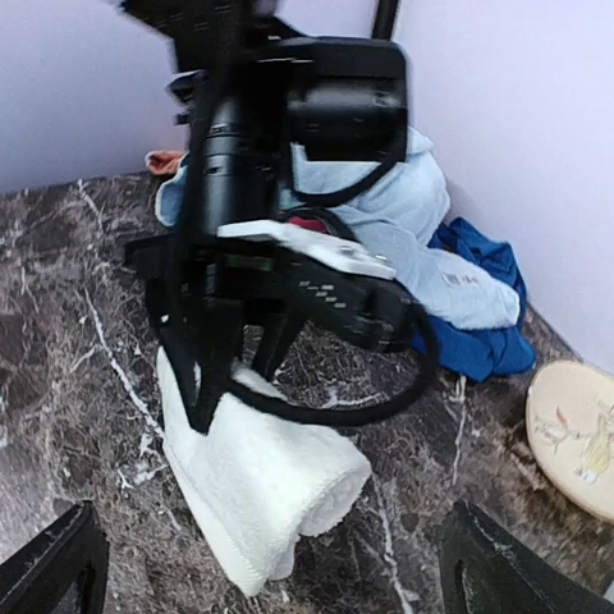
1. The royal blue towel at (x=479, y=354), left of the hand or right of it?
right
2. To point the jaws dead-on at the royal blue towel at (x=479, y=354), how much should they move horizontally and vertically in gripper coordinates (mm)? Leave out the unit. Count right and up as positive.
(201, -125)
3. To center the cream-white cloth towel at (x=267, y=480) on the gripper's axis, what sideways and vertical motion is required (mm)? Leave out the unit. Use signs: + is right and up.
(-3, -60)
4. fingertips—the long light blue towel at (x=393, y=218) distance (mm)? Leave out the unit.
400
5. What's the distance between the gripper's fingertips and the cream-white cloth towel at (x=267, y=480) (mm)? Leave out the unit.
93
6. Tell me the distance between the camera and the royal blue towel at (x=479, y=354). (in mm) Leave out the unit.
396
